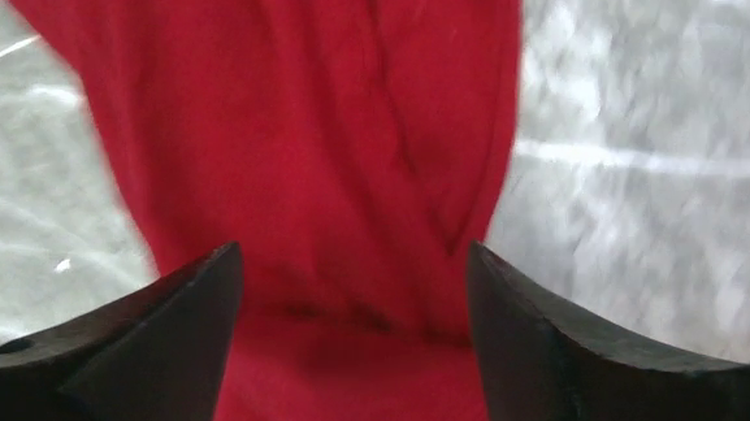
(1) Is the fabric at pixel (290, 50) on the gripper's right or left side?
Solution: left
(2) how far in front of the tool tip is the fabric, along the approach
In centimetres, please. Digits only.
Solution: 7.0
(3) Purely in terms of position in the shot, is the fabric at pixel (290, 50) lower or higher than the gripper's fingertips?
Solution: higher
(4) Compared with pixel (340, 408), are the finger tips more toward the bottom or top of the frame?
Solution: top
